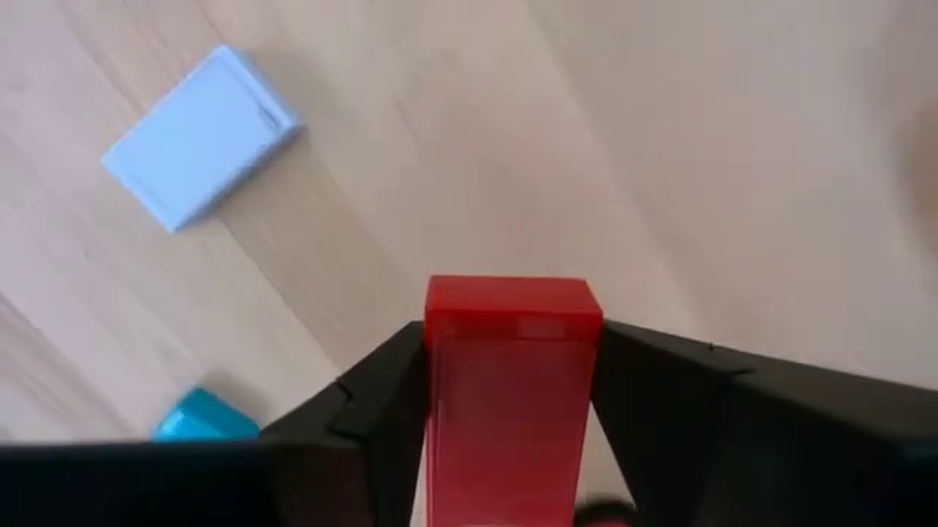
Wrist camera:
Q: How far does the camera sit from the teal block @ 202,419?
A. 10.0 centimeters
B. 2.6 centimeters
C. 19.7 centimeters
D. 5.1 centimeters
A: C.
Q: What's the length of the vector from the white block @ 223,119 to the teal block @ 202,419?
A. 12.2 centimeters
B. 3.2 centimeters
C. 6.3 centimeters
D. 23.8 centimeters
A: A.
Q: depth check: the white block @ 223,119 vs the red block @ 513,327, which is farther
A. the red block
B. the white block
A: B.
